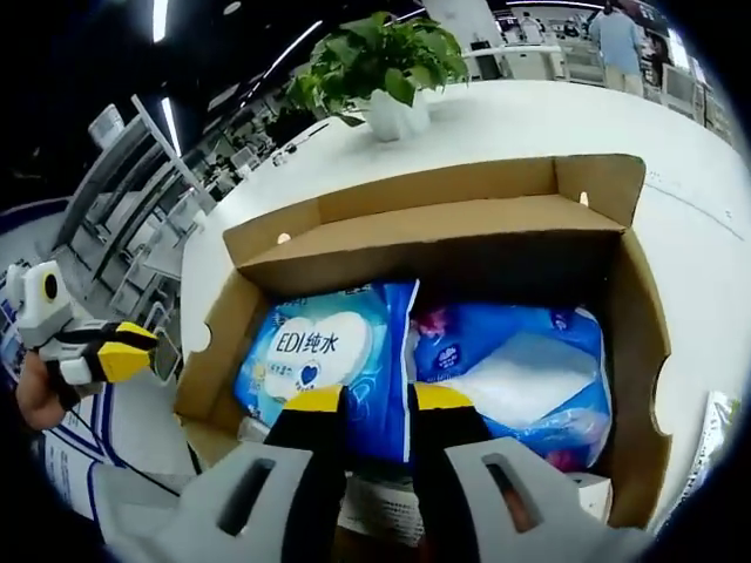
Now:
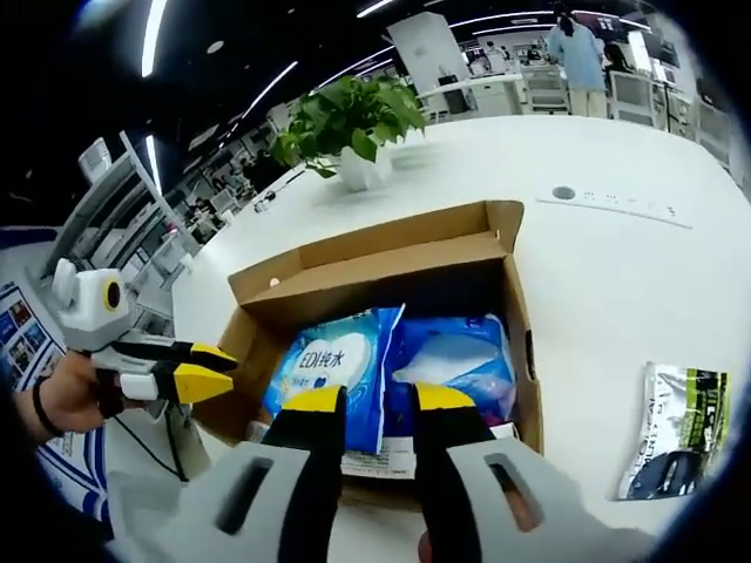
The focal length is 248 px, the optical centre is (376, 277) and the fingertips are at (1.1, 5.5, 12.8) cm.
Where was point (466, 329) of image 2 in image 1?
[553, 328]
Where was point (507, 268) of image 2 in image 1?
[629, 248]
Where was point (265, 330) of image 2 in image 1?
[267, 299]
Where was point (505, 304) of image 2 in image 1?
[611, 299]
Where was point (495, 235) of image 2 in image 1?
[578, 200]
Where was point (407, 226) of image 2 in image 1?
[456, 177]
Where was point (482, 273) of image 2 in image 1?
[576, 250]
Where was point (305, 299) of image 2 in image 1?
[317, 263]
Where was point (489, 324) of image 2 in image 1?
[586, 325]
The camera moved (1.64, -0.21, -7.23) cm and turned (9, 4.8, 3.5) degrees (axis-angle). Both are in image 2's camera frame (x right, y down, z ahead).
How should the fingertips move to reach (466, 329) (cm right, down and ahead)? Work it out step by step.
Match in image 1: (553, 328)
Lens distortion: too large to triangulate
Depth ≈ 16.6 cm
Right of the camera ≈ 6.4 cm
Down from the camera ≈ 3.7 cm
From the fingertips = (right, down, depth) - fingertips = (6.4, 3.7, 16.6) - (1.1, 5.5, 12.8) = (5.3, -1.8, 3.8) cm
Between the fingers? no
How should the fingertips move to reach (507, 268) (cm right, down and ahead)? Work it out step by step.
Match in image 1: (629, 248)
Lens distortion: too large to triangulate
Depth ≈ 14.7 cm
Right of the camera ≈ 8.6 cm
Down from the camera ≈ -0.6 cm
From the fingertips = (right, down, depth) - fingertips = (8.6, -0.6, 14.7) - (1.1, 5.5, 12.8) = (7.5, -6.1, 1.9) cm
Between the fingers? no
